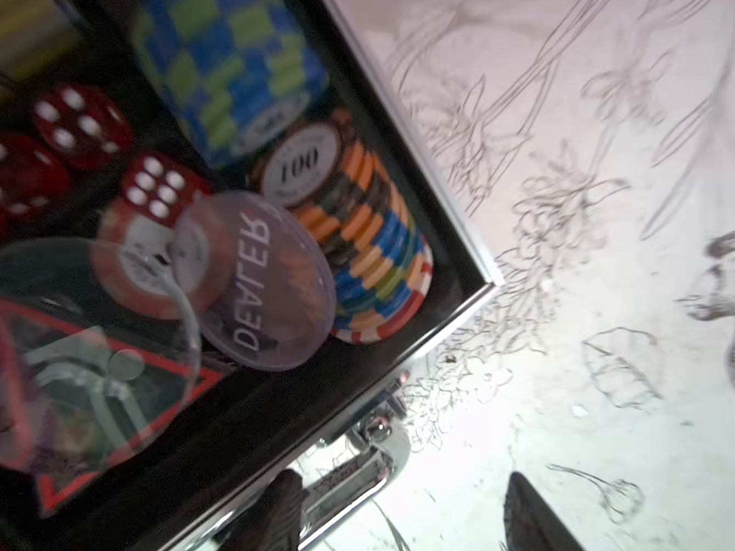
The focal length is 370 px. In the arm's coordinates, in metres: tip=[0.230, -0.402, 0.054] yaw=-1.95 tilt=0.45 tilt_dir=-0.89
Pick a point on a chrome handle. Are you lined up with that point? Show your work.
Chrome handle: pixel (362, 474)
Where the gripper would land: (377, 417)
Gap right in the image ≈ -0.005 m
Gap up in the image ≈ -0.022 m
Image right, in the arm's axes = (cos(yaw), sin(yaw)) = (cos(-1.95), sin(-1.95)) = (-0.370, -0.929)
Image up, in the arm's axes = (-sin(yaw), cos(yaw)) = (0.929, -0.370)
Move = gap right × image right + gap up × image up = -0.005 × (-0.370, -0.929) + (-0.022) × (0.929, -0.370) = (-0.019, 0.013) m
New position = tip + move = (0.230, -0.402) + (-0.019, 0.013) = (0.211, -0.389) m
Length of the move = √((-0.019)² + 0.013²) = 0.023 m
Lined up (within 0.02 m)? 0.023 ≥ 0.02, so no
